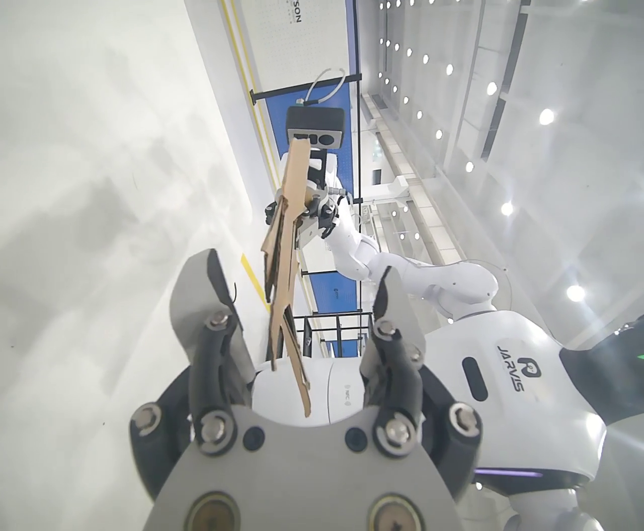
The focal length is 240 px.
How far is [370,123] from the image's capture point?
6.23 m

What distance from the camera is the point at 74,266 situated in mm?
204

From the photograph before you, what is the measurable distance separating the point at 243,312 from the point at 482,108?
16.446ft

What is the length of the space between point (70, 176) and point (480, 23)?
228.01 inches

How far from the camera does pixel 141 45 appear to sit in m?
0.29

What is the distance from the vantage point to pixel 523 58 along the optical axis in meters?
2.95

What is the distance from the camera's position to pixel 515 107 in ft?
10.67

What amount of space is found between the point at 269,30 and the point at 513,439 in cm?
321.6

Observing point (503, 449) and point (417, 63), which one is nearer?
point (503, 449)

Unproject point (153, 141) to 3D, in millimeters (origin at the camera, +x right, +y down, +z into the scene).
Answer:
(-209, -175, 315)

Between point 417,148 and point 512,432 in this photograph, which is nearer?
point 512,432

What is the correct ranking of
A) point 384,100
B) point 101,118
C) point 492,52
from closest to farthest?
point 101,118 → point 492,52 → point 384,100

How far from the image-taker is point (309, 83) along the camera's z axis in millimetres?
2448

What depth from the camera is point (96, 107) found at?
0.23 metres

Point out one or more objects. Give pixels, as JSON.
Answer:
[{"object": "carton", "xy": [286, 242]}]

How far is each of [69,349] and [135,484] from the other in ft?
0.56

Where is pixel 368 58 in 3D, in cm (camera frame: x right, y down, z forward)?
(153.5, -540.7, 588.7)

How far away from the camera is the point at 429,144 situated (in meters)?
5.46
